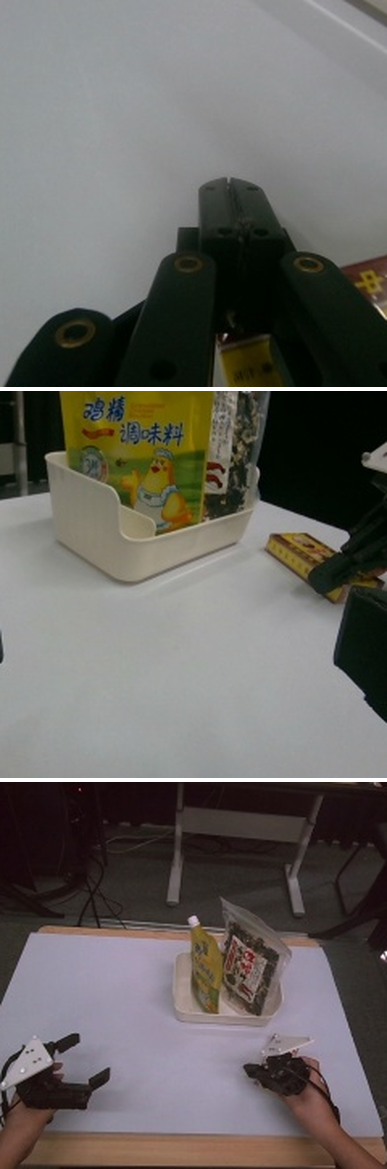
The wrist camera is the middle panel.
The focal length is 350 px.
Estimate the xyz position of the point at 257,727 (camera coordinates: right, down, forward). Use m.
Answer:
(0.038, 0.088, 0.225)

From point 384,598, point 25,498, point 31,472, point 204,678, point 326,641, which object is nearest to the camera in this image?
point 384,598

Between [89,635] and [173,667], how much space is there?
6.8cm

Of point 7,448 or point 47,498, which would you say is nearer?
point 47,498

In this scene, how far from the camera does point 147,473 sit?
331 millimetres

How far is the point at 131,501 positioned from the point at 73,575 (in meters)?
0.093

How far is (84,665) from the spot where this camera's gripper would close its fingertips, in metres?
0.143

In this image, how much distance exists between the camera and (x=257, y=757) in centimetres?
20.6

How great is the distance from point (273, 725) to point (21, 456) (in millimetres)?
1817

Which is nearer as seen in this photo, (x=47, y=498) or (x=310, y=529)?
(x=47, y=498)

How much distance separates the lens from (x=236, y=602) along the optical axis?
34.4 cm

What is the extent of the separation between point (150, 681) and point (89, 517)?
162 millimetres

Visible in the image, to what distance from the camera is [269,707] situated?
0.241 meters

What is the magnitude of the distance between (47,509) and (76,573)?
0.169 metres

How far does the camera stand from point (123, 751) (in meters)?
0.187

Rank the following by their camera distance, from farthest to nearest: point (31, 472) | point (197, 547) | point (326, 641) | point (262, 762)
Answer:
point (31, 472) > point (197, 547) > point (326, 641) > point (262, 762)

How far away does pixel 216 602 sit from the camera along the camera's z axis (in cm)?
33.7

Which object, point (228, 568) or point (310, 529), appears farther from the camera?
point (310, 529)

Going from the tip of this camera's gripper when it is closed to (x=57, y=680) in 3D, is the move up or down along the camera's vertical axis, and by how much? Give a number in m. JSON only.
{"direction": "down", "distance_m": 0.055}

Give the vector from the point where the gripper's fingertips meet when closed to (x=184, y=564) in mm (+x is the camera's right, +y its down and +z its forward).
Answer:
(-2, -30, 274)

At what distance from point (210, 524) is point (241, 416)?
0.120m

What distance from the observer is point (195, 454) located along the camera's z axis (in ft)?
1.049

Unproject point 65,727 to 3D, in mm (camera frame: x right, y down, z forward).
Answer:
(-72, 81, 189)

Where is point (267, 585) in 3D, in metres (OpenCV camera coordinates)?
(0.075, 0.001, 0.387)

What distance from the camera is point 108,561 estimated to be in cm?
32.0

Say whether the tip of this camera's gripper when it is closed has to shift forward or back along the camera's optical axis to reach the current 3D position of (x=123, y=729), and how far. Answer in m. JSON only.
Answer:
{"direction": "forward", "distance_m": 0.085}

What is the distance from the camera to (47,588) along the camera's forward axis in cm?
29.7
